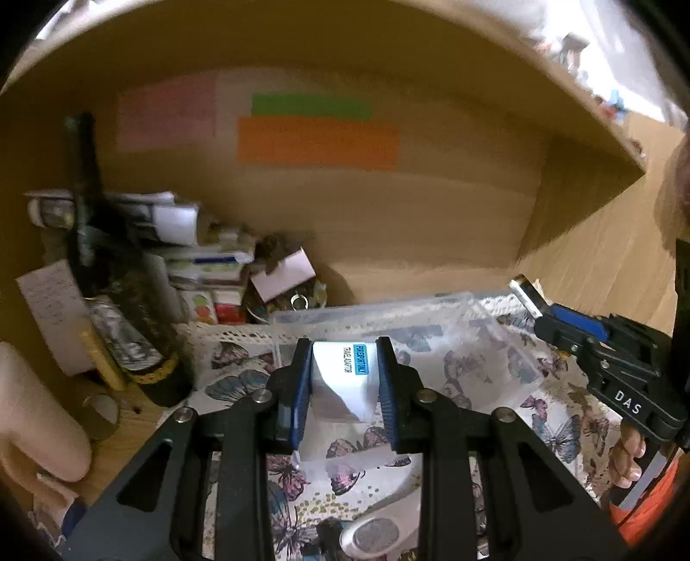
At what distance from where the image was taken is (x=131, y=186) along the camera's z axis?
0.251 metres

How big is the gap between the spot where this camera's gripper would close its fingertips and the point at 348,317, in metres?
0.167

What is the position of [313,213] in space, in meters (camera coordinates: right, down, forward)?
(-0.043, -0.087, 0.347)

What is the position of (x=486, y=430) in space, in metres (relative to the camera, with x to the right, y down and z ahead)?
(0.042, 0.045, 0.062)

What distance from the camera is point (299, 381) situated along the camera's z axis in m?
0.088

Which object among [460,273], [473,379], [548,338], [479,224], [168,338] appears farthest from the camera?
[460,273]

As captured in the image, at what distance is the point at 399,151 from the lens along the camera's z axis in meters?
0.321

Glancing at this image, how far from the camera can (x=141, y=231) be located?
0.184 meters

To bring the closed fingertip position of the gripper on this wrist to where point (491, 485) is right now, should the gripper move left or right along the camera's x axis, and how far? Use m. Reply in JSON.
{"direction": "right", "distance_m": 0.039}

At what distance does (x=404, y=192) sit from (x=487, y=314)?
20.2cm

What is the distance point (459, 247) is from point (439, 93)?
0.259 meters

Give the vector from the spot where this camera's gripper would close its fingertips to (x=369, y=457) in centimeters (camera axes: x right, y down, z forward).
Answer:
(1.8, 9.6, 3.2)

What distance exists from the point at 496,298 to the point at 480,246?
0.100 metres

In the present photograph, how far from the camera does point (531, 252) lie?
43.4 cm

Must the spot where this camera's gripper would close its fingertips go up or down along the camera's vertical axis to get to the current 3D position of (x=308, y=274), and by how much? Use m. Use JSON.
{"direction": "up", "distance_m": 0.040}

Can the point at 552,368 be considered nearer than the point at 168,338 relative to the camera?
No

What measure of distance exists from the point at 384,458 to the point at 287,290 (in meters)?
0.222

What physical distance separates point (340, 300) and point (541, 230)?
0.407 metres

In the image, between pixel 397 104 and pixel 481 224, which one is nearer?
pixel 397 104

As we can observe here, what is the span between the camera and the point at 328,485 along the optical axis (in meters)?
0.182

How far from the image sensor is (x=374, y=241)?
1.282 ft

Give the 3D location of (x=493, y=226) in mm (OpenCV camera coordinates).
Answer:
(272, -96, 425)

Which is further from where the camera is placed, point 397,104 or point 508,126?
point 508,126

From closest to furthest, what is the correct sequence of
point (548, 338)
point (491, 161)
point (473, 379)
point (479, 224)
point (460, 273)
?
point (548, 338), point (473, 379), point (491, 161), point (479, 224), point (460, 273)

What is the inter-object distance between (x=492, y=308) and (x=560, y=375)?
0.175m

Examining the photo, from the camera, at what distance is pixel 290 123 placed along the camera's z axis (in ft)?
0.895

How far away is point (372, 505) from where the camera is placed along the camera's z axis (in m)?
0.168
